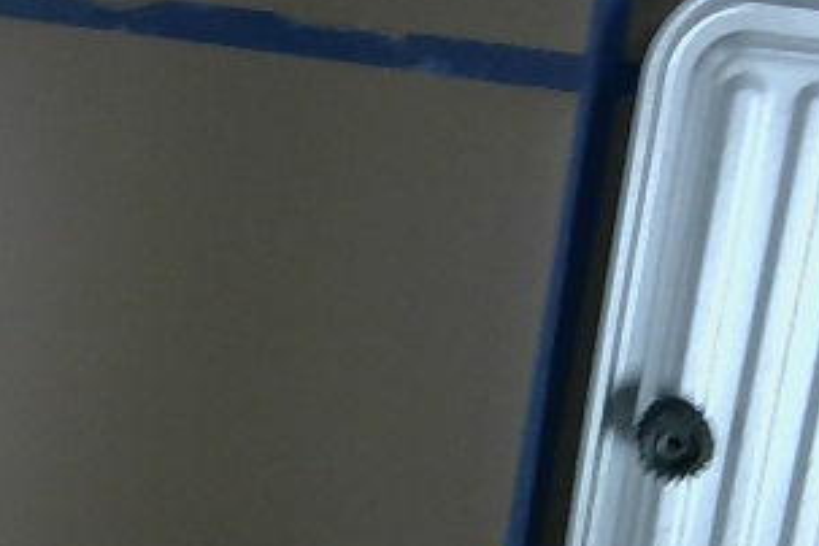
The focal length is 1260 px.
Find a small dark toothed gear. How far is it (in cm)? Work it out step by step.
Pixel: (674, 439)
Endpoints: (674, 398), (674, 479)
Apparent size = 479 - 398 = 81 px
Physical size ≈ 2.3 cm
Depth = focal length × physical size / apparent size = 1260 × 2.3 / 81 = 35.8 cm
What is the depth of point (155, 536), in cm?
34.1
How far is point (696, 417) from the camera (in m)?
0.335
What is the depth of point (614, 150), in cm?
32.7
